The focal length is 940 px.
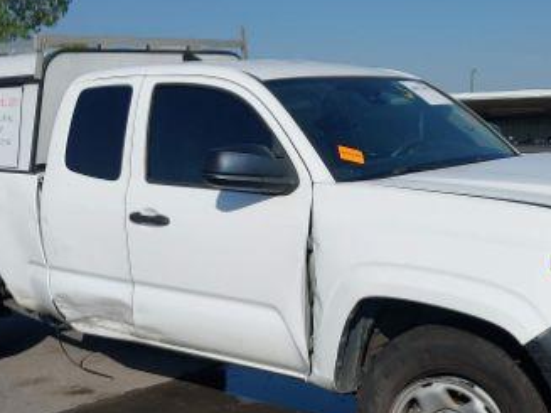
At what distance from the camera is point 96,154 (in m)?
5.25

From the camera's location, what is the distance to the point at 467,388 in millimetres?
3725

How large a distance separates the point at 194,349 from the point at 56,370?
234cm

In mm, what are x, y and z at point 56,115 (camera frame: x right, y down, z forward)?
(-1311, -540, 5769)

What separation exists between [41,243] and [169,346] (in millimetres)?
1132

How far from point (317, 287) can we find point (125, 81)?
5.91ft

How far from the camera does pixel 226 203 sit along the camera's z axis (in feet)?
14.7

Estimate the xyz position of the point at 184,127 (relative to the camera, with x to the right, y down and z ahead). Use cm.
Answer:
(-46, -40, 488)

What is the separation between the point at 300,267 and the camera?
4.19m

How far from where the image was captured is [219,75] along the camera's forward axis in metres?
4.80

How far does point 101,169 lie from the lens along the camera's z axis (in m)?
5.19

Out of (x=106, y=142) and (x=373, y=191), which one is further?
(x=106, y=142)

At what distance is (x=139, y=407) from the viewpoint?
5810mm

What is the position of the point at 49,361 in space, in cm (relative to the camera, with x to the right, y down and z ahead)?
(-169, 116, 704)

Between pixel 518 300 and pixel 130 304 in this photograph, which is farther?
pixel 130 304

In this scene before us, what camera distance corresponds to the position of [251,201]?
437 cm

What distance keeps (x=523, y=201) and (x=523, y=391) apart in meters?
0.74

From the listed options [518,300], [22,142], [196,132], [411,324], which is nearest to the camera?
[518,300]

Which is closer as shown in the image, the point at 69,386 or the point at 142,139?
the point at 142,139

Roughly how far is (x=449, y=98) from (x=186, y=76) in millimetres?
1560

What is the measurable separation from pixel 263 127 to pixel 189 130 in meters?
0.50

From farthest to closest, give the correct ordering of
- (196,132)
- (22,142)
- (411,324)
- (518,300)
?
1. (22,142)
2. (196,132)
3. (411,324)
4. (518,300)

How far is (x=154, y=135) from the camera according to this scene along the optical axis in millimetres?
4990
